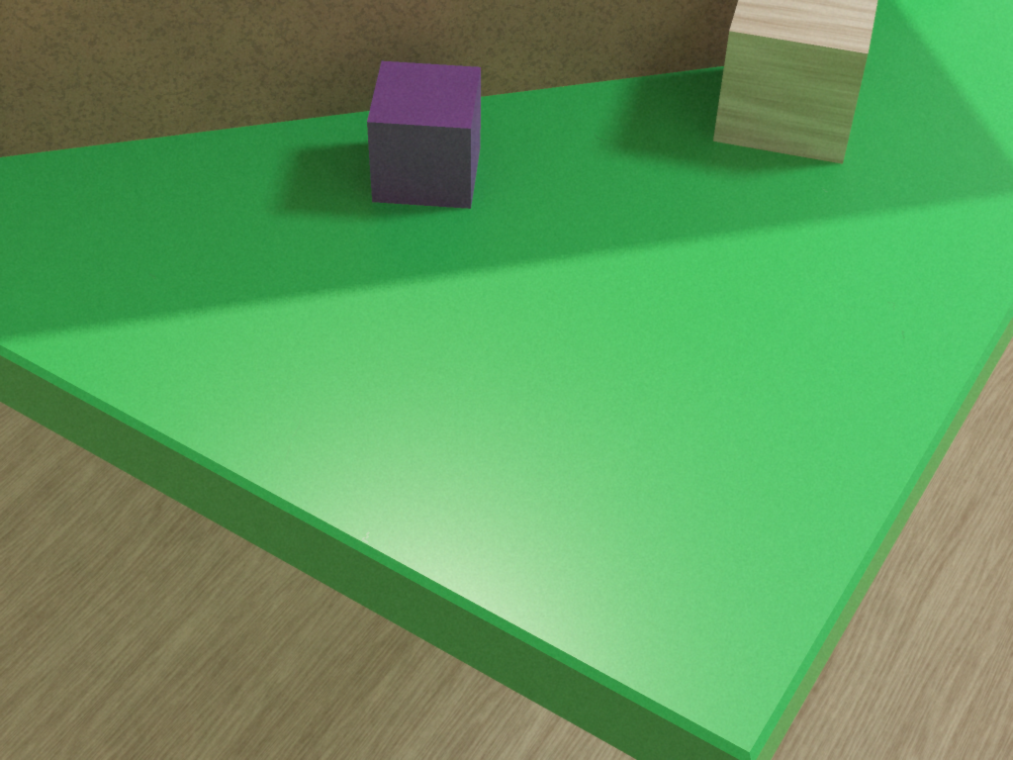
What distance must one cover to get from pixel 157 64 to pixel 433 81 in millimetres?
94

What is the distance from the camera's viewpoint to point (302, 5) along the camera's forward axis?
497 mm

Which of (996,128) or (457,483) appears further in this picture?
(996,128)

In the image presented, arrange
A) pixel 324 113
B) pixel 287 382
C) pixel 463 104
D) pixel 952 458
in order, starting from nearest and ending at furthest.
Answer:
pixel 287 382 < pixel 463 104 < pixel 324 113 < pixel 952 458

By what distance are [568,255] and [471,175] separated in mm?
42

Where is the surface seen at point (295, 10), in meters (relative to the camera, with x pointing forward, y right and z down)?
(0.498, -0.070, -0.123)

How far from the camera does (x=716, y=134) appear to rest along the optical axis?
52.3 cm

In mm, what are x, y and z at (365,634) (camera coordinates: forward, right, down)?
(1182, -111, 201)

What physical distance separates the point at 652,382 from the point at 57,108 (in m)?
0.223

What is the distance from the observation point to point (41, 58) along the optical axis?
489mm

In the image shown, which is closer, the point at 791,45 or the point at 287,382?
the point at 287,382

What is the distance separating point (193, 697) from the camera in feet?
3.744

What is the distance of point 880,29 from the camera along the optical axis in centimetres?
57.4

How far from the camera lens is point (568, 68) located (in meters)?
0.541

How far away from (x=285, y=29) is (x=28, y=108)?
90 millimetres

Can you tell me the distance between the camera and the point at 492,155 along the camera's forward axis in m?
0.518

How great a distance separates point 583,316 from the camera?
46.5cm
